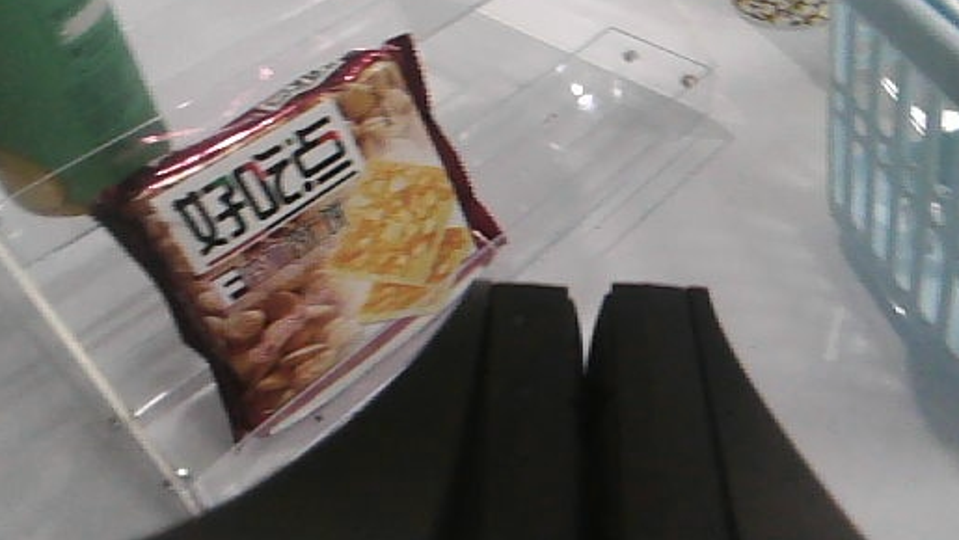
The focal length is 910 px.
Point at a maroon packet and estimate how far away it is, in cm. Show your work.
Pixel: (300, 239)
Edges: (175, 317), (455, 154)
Span in pixels = sqrt((455 - 175)**2 + (317 - 154)**2) = 324 px
True span ~ 13.7 cm
Depth = focal length * true span / span in pixels = 910 * 13.7 / 324 = 38.5 cm
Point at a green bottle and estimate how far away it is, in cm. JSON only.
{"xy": [77, 123], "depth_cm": 34.0}
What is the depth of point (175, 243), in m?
0.338
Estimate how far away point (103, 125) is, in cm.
34.8
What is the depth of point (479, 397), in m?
0.089
